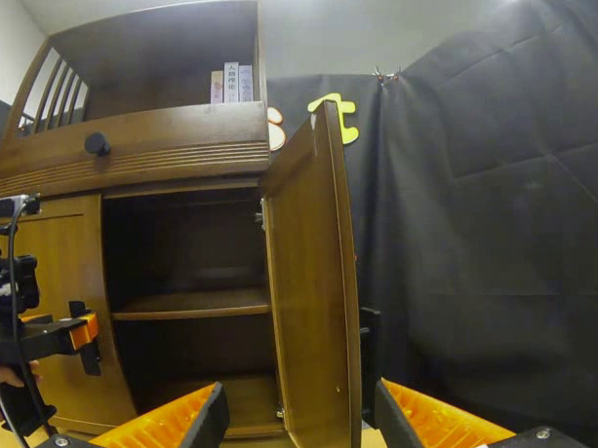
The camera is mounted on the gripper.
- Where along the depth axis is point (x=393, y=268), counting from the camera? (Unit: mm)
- 1076 millimetres
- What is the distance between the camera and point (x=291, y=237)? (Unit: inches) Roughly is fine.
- 14 inches
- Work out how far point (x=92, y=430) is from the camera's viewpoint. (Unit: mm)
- 370 millimetres
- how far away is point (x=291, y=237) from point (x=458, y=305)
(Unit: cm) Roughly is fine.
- 66 centimetres
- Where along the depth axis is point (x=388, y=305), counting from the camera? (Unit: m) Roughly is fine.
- 1.07 metres
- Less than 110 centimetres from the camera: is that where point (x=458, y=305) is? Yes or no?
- yes
